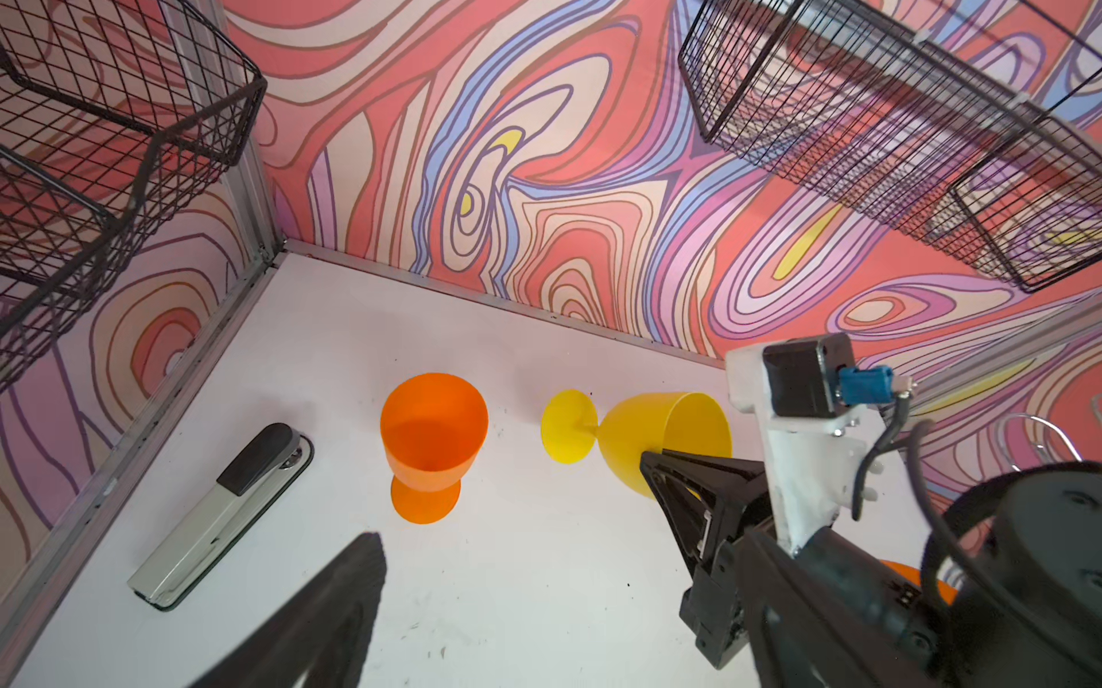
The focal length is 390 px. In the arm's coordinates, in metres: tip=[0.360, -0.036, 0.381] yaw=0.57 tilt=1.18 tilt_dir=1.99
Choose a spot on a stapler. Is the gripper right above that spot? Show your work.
Stapler: at (277, 454)
Spot straight below the gripper: (418, 649)
Error right in the image: about -0.159 m
Error up in the image: about 0.132 m
Image right, in the arm's axes = (cos(yaw), sin(yaw)) = (cos(0.57), sin(0.57)) = (0.842, 0.540)
Image up, in the arm's axes = (-sin(yaw), cos(yaw)) = (-0.540, 0.842)
Move = error right * image right + error up * image up = -0.159 * (0.842, 0.540) + 0.132 * (-0.540, 0.842) = (-0.205, 0.025) m
Target = tip + move = (0.360, -0.036) + (-0.205, 0.025) = (0.155, -0.011) m
Length of the move = sqrt((-0.205)^2 + 0.025^2) = 0.207 m
Lined up (within 0.02 m)? 0.207 >= 0.02, so no
